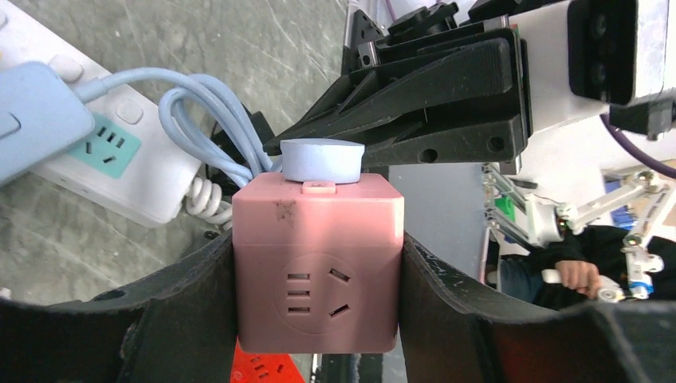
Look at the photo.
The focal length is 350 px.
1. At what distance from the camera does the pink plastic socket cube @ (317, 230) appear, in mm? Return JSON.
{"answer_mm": 114}
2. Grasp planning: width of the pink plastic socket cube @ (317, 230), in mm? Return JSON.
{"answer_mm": 55}
